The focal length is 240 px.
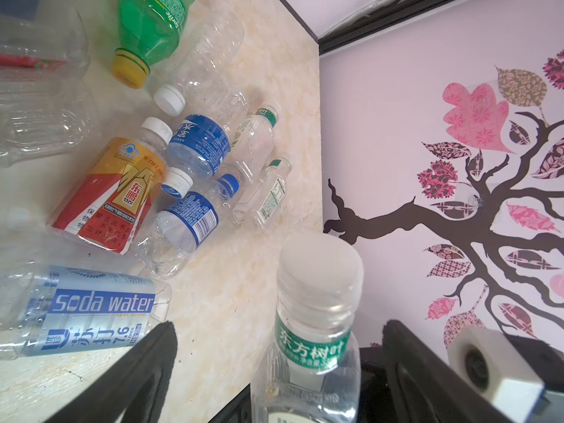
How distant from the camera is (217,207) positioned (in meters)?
0.320

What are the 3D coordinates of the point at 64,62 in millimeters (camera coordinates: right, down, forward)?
(-168, -107, 174)

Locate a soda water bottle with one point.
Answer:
(81, 310)

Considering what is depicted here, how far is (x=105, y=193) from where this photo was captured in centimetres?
19.4

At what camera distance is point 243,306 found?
41.3cm

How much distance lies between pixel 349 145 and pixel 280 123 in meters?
0.270

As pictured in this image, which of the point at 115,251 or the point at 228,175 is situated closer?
the point at 115,251

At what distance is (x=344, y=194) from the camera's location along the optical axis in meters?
0.701

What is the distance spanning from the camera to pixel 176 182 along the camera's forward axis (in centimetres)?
25.7

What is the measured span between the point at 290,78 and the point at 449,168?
41.6 cm

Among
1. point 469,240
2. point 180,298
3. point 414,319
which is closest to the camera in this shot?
point 180,298

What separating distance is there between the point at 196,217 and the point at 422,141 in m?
0.567

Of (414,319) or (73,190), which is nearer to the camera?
(73,190)

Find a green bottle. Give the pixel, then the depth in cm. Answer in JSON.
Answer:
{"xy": [147, 36], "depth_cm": 23.0}

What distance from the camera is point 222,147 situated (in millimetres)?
288

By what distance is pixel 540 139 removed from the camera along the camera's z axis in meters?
0.469

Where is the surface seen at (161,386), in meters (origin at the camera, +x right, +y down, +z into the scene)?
(-0.044, 0.059, 0.086)

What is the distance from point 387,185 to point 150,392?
2.134 feet

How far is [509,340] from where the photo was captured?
0.138m

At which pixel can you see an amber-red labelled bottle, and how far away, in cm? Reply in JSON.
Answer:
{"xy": [111, 197], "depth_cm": 19.7}
